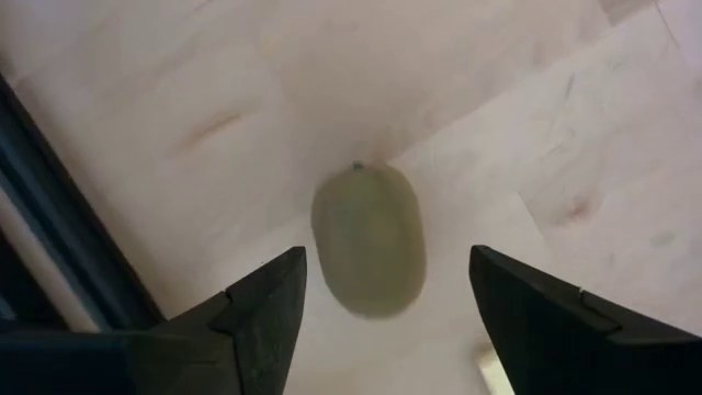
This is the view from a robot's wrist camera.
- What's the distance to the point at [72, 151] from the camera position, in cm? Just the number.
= 19.8
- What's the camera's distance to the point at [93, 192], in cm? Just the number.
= 20.0
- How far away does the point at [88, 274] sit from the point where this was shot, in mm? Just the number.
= 188
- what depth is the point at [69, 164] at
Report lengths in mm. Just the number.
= 199
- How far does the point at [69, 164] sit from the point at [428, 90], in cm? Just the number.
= 20.5
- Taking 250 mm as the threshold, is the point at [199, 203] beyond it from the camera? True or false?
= False.
